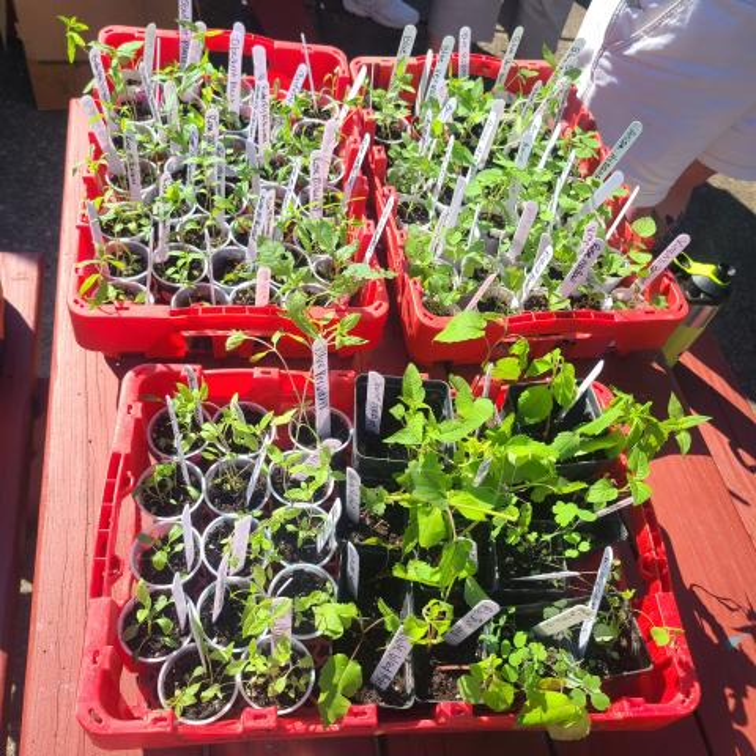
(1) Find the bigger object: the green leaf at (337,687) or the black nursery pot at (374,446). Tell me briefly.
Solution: Probably the black nursery pot.
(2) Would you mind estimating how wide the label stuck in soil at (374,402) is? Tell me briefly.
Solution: Around 0.017 meters across.
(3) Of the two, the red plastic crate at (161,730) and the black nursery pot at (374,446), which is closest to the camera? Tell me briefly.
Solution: the red plastic crate
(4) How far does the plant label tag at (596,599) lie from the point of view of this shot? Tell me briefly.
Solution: Close to 1.092 meters.
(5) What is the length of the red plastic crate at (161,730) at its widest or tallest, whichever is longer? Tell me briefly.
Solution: I'd say 0.607 meters.
